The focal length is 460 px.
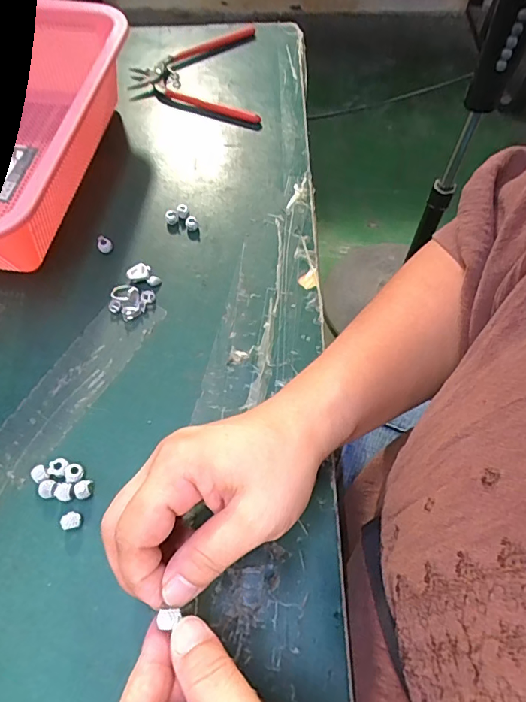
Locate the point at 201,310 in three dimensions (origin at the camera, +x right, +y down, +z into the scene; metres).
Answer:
(-0.045, -0.030, 0.339)

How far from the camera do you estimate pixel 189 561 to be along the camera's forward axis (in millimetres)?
202

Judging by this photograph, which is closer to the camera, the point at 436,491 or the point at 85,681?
the point at 436,491

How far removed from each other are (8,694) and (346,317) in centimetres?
102.0

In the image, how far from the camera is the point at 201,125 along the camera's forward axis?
0.434 meters

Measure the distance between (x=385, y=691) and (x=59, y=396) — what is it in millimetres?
254

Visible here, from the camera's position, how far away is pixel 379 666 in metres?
0.236

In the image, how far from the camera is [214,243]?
367mm

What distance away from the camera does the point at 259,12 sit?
1681 mm

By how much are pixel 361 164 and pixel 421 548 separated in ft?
4.680

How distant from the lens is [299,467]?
8.31 inches

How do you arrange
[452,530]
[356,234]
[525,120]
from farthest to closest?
[525,120] → [356,234] → [452,530]

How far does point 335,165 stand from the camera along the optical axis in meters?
1.412

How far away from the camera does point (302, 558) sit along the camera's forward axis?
26.0 centimetres

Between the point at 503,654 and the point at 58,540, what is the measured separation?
0.750 ft

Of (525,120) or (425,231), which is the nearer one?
(425,231)

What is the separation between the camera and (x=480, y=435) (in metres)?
0.179

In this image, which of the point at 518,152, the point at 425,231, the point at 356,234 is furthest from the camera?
the point at 356,234

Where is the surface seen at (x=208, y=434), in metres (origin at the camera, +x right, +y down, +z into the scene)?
(-0.025, 0.038, 0.208)

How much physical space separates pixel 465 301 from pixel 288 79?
0.319 m

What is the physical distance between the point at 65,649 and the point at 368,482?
0.222m

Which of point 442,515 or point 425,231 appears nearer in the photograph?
point 442,515

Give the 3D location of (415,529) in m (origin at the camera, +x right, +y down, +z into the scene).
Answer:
(0.065, 0.077, 0.198)
